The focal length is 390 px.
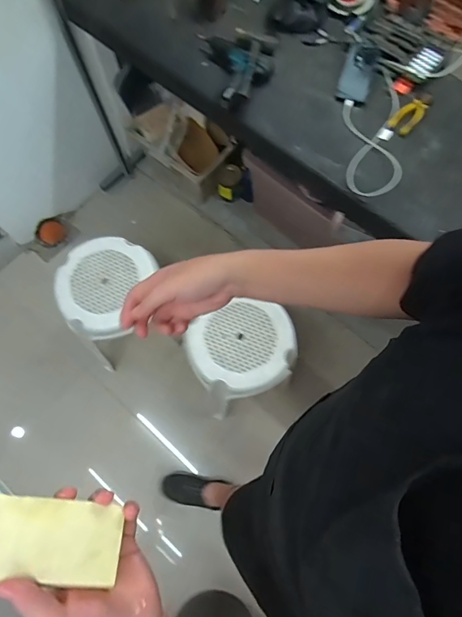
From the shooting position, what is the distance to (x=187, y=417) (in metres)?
1.479

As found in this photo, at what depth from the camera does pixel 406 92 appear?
102.4 centimetres

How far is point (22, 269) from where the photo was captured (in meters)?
1.700

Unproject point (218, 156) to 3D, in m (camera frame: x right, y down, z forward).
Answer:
(-0.049, -0.625, 1.622)

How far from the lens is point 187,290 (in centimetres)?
49.2

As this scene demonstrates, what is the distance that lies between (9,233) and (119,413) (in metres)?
0.876

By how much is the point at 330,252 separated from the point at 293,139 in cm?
59.9

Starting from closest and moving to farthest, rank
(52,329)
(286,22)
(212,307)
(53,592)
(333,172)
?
(53,592) → (212,307) → (333,172) → (286,22) → (52,329)

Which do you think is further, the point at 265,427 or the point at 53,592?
the point at 265,427

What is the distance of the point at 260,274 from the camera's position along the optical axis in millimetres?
490

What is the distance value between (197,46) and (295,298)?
0.957m

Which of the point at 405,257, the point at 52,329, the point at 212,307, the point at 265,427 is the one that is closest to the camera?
the point at 405,257

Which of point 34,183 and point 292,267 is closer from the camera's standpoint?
point 292,267

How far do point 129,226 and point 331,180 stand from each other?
43.23 inches

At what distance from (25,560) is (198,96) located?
1071 mm

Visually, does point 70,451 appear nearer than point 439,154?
No

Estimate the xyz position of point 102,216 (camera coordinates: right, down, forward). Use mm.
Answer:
(-590, -415, 1793)

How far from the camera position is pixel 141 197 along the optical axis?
5.757 feet

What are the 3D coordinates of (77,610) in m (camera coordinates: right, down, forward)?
(-0.138, 0.273, 0.342)

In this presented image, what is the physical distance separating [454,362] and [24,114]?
158.8cm

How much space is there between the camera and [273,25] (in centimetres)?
109.5

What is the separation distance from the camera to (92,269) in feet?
4.036

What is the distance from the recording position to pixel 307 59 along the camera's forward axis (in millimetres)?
1065
